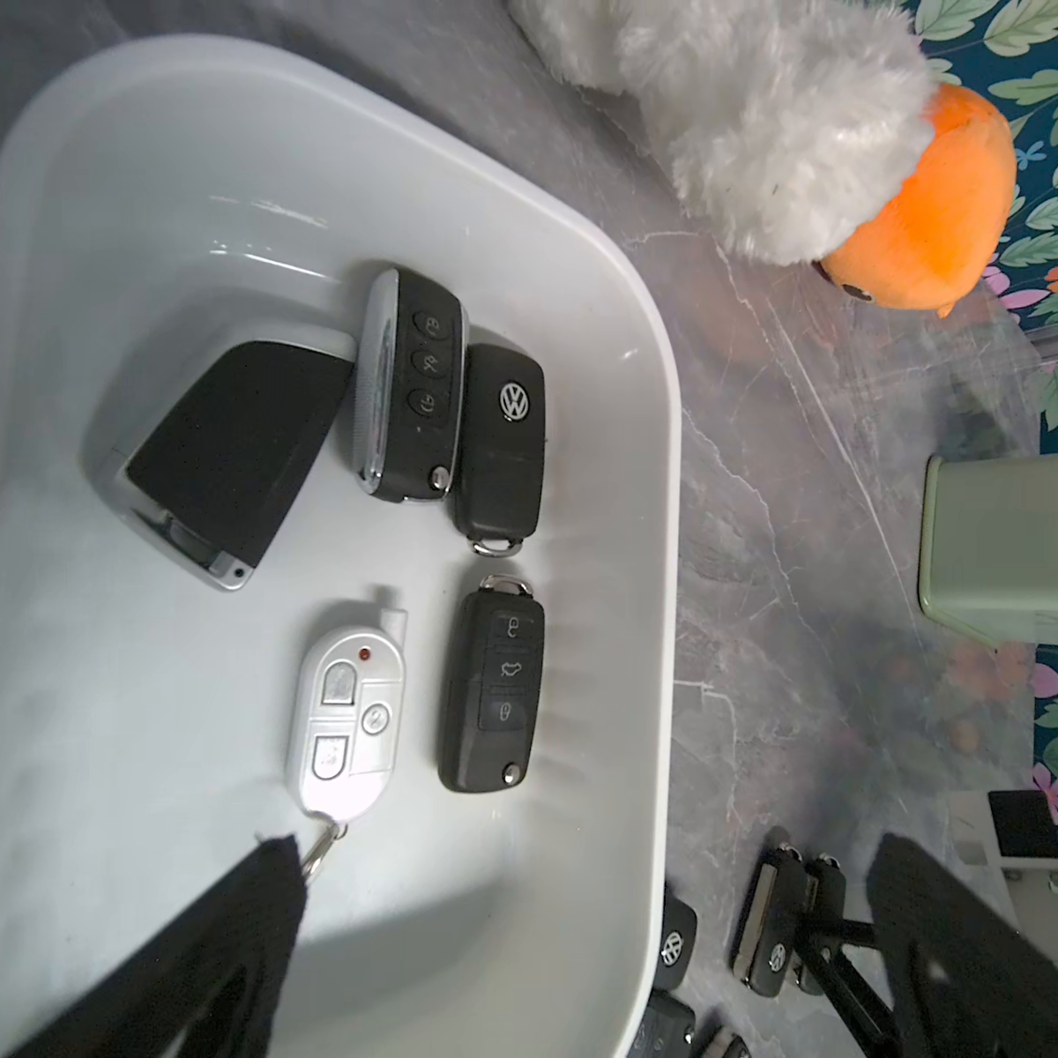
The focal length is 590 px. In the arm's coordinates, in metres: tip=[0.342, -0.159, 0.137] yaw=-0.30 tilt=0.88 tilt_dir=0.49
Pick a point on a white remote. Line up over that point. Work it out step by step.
White remote: at (346, 715)
Where the gripper would land: (359, 744)
Offset right in the picture ≈ -0.005 m
Offset up in the picture ≈ 0.008 m
Picture right, in the arm's axes = (cos(yaw), sin(yaw)) = (cos(-0.30), sin(-0.30)) = (0.955, -0.296)
Picture up, in the arm's axes = (-sin(yaw), cos(yaw)) = (0.296, 0.955)
Move = offset right × picture right + offset up × picture up = -0.005 × (0.955, -0.296) + 0.008 × (0.296, 0.955) = (-0.002, 0.009) m
New position = tip + move = (0.342, -0.159) + (-0.002, 0.009) = (0.340, -0.150) m
Distance to move = √((-0.002)² + 0.009²) = 0.009 m
Lined up to begin with (within 0.02 m)? 0.009 < 0.02, so yes
